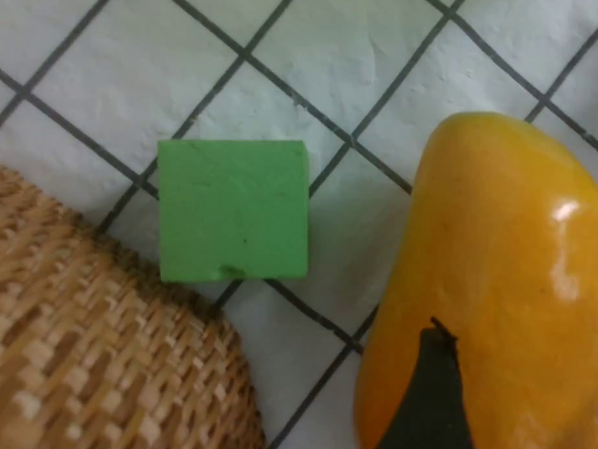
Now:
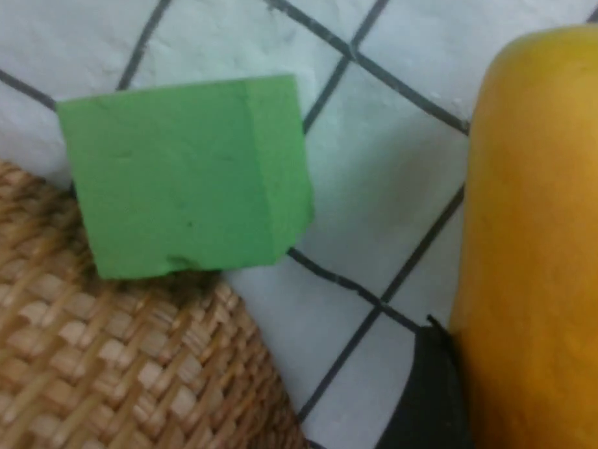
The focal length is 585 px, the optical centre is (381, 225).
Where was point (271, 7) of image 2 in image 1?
[296, 103]
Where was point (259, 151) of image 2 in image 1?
[305, 193]
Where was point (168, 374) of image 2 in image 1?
[208, 368]
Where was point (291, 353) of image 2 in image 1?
[272, 384]
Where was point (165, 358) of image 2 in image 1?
[203, 357]
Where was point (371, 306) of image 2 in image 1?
[343, 344]
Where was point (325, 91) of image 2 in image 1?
[329, 167]
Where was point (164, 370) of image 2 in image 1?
[205, 364]
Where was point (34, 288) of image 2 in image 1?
[106, 287]
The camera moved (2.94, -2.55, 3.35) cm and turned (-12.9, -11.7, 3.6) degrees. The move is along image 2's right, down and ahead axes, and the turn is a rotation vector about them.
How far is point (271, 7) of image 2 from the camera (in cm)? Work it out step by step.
In image 1: (296, 103)
Lens distortion: small
Without the rotation = (296, 103) rotated by (12.9, 11.7, -3.6) degrees = (402, -40)
Disparity in x = 402 − 271 = 131 px
Pixels from centre = 402 − 381 = 21 px
Depth = (focal length × move right − pixels from centre × move ahead) / disparity = (585 × 2.94 − 21 × 3.35) / 131 = (1719.9 − 70.35) / 131 = 1649.55 / 131 = 12.6 cm
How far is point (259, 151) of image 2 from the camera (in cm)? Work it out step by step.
In image 1: (305, 193)
Lens distortion: small
Without the rotation = (305, 193) rotated by (12.9, 11.7, -3.6) degrees = (419, 58)
Disparity in x = 419 − 259 = 160 px
Pixels from centre = 419 − 381 = 38 px
Depth = (focal length × move right − pixels from centre × move ahead) / disparity = (585 × 2.94 − 38 × 3.35) / 160 = (1719.9 − 127.3) / 160 = 1592.6 / 160 = 10.0 cm
